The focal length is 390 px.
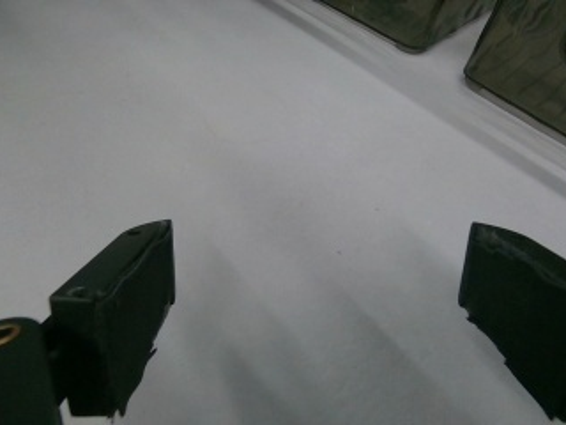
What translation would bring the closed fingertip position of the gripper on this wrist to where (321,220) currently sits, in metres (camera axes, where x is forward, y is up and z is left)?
(0.035, 0.006, -0.007)

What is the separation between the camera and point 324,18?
9.08 inches

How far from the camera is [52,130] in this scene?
170 millimetres

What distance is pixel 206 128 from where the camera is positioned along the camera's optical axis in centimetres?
17.4

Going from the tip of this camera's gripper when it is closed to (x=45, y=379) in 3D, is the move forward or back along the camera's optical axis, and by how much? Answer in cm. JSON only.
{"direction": "back", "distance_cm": 6.2}

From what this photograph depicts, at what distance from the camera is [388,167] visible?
16.4 centimetres

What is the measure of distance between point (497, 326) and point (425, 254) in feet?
0.191

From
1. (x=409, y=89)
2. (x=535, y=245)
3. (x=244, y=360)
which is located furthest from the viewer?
(x=409, y=89)

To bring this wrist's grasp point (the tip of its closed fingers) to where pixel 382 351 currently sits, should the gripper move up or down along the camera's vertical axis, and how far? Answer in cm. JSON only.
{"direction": "down", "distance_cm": 3.5}

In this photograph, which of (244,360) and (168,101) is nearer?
(244,360)

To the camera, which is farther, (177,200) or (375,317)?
(177,200)

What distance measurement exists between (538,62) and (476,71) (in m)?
0.028

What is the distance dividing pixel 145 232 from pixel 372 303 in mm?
80

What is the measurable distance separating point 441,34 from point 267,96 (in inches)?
4.27

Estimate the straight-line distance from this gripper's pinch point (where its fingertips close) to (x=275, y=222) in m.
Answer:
0.036

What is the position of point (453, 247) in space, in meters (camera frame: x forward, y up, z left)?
(0.143, -0.013, -0.063)

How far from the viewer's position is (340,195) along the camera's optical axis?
6.09 inches

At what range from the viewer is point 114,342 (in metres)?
0.063

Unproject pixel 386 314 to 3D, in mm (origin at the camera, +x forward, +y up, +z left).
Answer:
(127, -34, -34)

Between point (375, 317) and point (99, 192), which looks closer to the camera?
point (375, 317)

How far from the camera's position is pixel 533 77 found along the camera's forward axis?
0.559ft

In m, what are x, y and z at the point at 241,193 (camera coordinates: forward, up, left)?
(0.153, 0.007, 0.017)

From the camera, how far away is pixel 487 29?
0.581 ft

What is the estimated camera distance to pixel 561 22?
0.152 metres

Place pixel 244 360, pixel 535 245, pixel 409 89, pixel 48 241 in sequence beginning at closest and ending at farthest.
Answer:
pixel 535 245
pixel 244 360
pixel 48 241
pixel 409 89

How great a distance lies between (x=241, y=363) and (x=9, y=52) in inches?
8.09

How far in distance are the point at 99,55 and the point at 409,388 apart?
0.692ft
